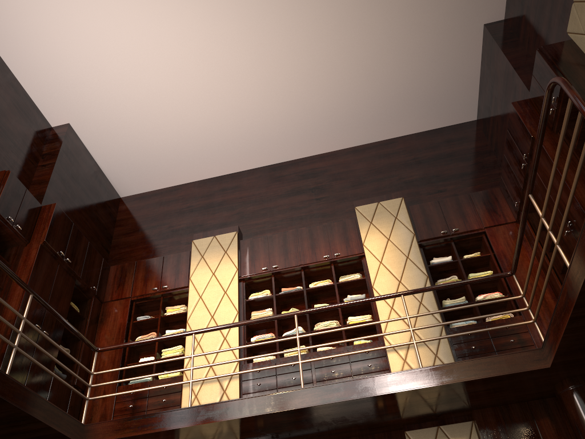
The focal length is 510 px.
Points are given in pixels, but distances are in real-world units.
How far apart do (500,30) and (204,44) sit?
3530 millimetres

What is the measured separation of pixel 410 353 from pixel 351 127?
350 cm

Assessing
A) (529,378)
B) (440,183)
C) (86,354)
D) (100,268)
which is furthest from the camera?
(440,183)

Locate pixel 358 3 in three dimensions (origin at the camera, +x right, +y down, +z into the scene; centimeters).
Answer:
(76, -249, 586)

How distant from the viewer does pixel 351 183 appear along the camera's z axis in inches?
276

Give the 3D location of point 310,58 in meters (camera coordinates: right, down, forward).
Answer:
(0.22, -2.02, 6.33)

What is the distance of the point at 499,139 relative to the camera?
255 inches

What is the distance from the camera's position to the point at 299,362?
4.30m

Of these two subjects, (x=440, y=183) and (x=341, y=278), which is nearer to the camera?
(x=341, y=278)

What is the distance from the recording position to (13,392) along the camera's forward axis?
3.57 meters

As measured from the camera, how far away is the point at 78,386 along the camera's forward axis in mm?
5339

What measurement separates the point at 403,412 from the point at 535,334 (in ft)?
5.09

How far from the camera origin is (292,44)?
6175 millimetres

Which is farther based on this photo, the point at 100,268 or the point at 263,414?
the point at 100,268

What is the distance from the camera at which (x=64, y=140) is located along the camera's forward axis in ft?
21.5

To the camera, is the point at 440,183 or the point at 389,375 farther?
the point at 440,183

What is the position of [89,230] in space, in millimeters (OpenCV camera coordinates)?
(-2691, 140, 6713)

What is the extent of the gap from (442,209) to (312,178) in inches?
78.8

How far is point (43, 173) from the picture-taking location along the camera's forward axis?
6151mm

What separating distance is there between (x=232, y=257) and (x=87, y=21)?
3.17m

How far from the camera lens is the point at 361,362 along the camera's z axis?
4.99 meters

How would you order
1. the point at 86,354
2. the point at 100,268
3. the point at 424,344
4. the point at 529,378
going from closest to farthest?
the point at 529,378, the point at 424,344, the point at 86,354, the point at 100,268

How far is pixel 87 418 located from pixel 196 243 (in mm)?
2296
